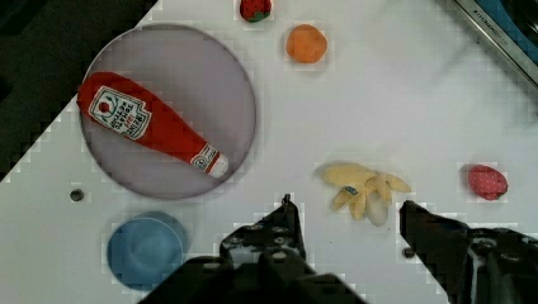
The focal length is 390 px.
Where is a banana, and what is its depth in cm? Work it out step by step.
Pixel: (359, 184)
Opposite edges: (352, 217), (367, 169)
Span in pixels = √((367 - 352)² + (217 - 169)²) = 50 px
Physical span ≈ 7.5 cm
Depth = focal length · physical span / span in pixels = 390 · 7.5 / 50 = 58.5 cm
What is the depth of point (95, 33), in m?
1.319
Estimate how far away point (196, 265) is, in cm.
10.3
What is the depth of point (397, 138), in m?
0.584
